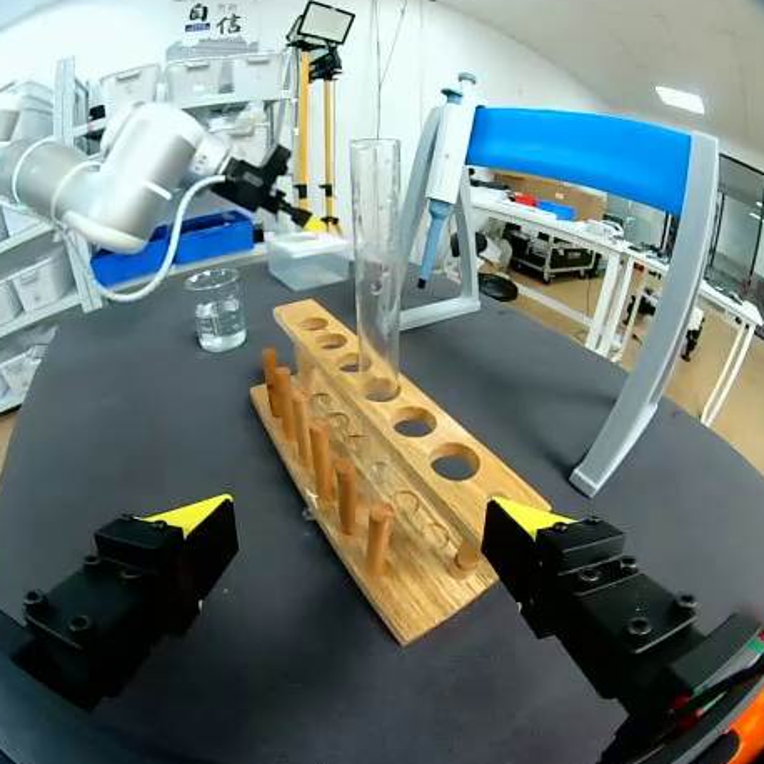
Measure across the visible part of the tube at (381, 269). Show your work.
True size: about 2.2 cm
Endpoints: (356, 271), (405, 269)
Size in the image = sqrt((405 - 356)^2 + (271 - 269)^2) = 49 px
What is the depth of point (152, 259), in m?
1.395
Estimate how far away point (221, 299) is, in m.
0.355
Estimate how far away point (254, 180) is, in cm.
43.0
